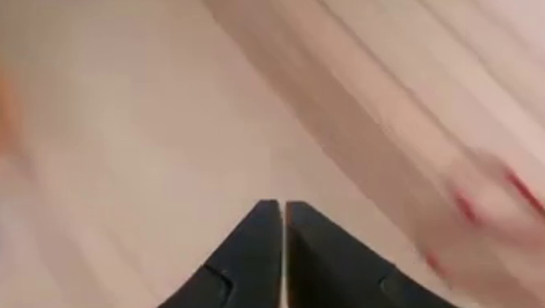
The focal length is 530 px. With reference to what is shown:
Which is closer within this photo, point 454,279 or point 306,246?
point 306,246

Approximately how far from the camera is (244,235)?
3.43 inches

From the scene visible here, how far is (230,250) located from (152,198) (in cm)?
15.5

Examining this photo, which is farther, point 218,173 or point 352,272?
point 218,173

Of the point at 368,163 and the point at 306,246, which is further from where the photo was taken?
the point at 368,163

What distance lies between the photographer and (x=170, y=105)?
246mm

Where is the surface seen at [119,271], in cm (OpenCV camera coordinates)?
(-6.3, 4.8, 21.6)

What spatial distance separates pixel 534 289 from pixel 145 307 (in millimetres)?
154

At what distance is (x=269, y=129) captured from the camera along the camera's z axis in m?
0.241

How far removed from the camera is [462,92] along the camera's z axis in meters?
0.249

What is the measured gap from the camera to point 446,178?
0.232 m

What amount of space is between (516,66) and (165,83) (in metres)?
0.167

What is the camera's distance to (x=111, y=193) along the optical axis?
229 mm

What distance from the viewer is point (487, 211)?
0.745ft

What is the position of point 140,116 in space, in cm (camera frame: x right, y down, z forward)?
(-6.2, -1.8, 24.3)

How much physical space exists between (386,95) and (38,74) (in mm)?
169

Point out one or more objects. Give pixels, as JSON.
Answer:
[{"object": "red band", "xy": [537, 225]}]

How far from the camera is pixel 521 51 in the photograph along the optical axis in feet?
0.844
